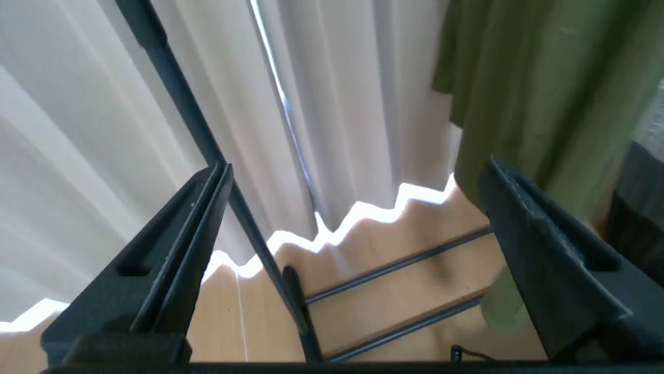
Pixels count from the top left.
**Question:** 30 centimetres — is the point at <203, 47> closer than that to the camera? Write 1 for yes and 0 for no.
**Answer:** 0

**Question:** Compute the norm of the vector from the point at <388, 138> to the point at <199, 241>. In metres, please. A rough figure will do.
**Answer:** 0.67 metres.

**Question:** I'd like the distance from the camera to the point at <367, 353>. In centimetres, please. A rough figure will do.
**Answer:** 77 centimetres.

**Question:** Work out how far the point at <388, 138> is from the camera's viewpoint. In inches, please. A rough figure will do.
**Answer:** 30 inches.

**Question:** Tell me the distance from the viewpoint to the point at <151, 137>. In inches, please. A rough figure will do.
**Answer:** 23 inches.

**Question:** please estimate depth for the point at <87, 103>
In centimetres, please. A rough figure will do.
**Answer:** 53 centimetres.

